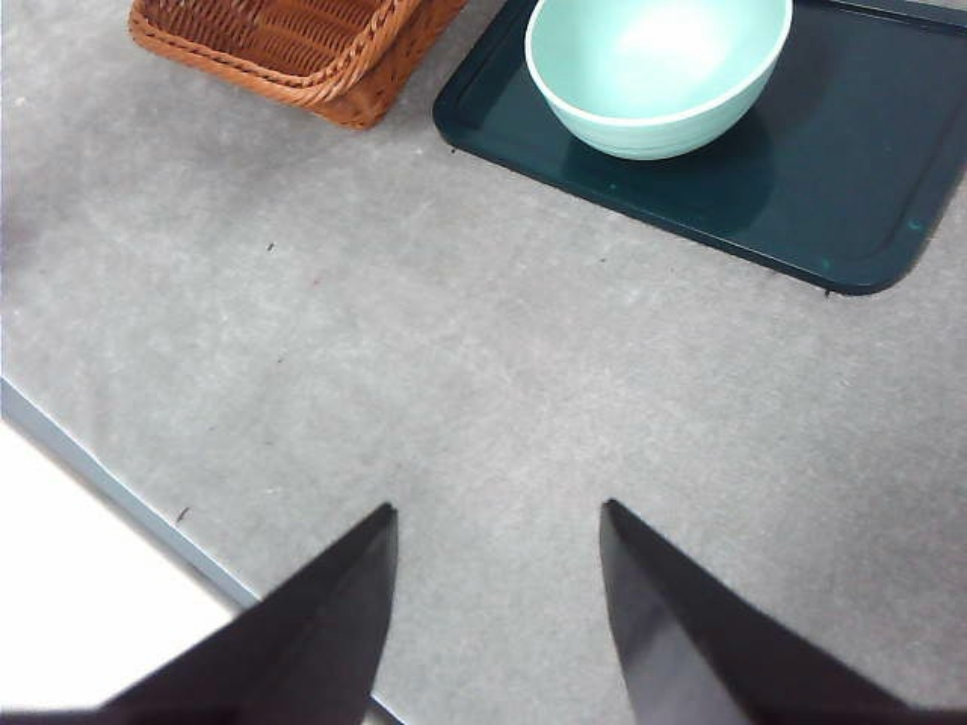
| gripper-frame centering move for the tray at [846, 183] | 16 centimeters to the right / 3 centimeters up |
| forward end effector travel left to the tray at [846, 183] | 22 centimeters |
